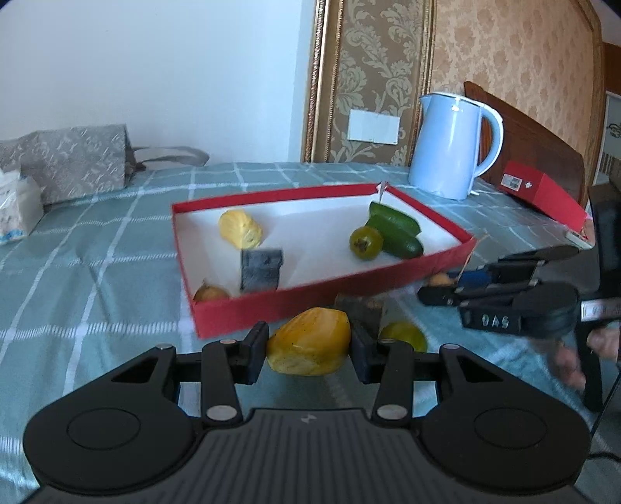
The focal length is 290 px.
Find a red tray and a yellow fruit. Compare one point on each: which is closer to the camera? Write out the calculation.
Red tray: pixel (320, 217), depth ≈ 37.7 cm
Yellow fruit: pixel (311, 345), depth ≈ 13.0 cm
Compare the depths: 13.0 < 37.7
Closer: yellow fruit
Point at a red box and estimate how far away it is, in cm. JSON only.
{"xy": [524, 182], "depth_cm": 63.4}
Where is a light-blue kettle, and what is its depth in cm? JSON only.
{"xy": [445, 168], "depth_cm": 55.9}
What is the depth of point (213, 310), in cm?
17.8
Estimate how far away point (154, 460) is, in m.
0.041
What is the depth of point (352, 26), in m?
0.593
